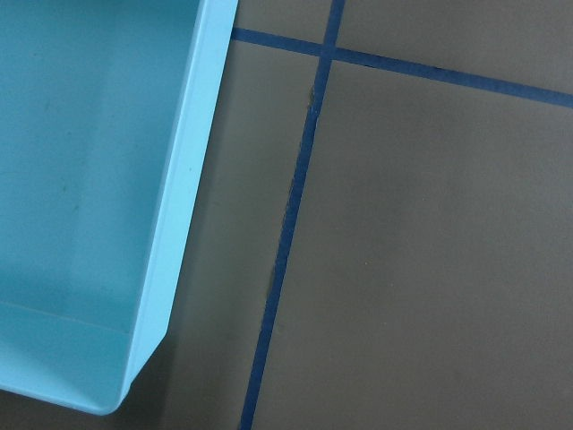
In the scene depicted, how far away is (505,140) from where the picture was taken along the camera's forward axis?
0.331 metres

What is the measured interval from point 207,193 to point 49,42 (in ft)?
0.599

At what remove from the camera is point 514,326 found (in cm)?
33.5

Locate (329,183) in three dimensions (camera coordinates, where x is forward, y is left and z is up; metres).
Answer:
(0.339, -0.035, 0.025)

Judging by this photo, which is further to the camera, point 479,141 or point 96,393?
point 479,141

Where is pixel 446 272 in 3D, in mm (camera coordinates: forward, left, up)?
(337, -129, -48)

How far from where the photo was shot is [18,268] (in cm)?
35.0

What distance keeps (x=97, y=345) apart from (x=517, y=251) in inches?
13.39

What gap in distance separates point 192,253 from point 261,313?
3.00 inches

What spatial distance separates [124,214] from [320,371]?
8.21 inches

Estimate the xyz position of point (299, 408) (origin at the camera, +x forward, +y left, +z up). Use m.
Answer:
(0.345, -0.010, -0.162)

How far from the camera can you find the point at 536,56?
1.078ft

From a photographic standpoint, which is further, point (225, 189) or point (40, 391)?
point (225, 189)

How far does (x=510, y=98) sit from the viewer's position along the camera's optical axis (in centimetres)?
33.0

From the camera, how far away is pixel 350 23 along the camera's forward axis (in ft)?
1.097

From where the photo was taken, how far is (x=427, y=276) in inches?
13.28

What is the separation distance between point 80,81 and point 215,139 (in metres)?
0.123

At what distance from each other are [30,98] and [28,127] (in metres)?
0.024

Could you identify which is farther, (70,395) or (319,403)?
(319,403)

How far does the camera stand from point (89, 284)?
1.141 feet

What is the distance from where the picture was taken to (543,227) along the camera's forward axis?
0.332m
